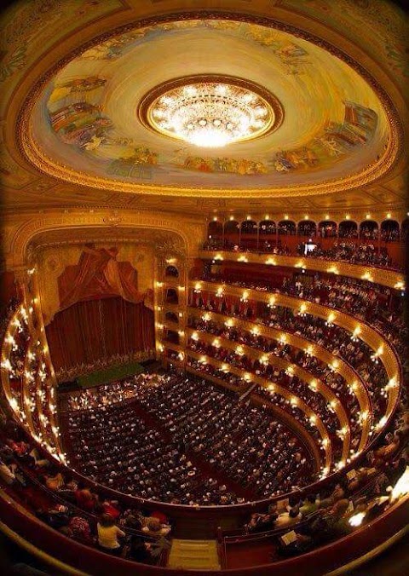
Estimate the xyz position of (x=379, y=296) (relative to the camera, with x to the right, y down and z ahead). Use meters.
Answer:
(9.15, 0.42, 18.12)

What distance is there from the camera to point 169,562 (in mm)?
5484

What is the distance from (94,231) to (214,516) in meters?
18.6

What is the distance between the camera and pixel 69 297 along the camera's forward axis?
2269 centimetres

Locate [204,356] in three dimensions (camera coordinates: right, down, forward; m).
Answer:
(0.03, 4.88, 24.69)

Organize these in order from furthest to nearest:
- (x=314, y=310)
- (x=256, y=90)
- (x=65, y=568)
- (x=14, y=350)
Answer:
(x=314, y=310) > (x=14, y=350) > (x=256, y=90) > (x=65, y=568)

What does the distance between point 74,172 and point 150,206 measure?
8.11 metres

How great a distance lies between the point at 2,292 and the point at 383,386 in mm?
16212

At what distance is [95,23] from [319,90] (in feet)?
17.5

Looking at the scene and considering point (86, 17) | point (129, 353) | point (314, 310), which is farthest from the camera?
point (129, 353)

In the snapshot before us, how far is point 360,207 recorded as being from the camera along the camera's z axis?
17.2m

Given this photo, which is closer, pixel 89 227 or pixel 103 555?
pixel 103 555

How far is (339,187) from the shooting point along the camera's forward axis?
553 inches

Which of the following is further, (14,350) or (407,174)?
(14,350)

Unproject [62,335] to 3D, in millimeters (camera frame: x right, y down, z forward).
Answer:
(-9579, 3193, 23406)

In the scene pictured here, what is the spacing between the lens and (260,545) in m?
5.85

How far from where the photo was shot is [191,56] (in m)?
7.67

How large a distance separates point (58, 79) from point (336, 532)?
9.79 metres

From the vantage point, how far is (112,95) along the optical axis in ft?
29.0

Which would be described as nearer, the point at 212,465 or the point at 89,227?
the point at 212,465

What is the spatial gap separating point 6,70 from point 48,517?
711cm

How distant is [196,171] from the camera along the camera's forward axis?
14.5 m

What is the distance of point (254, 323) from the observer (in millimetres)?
22016
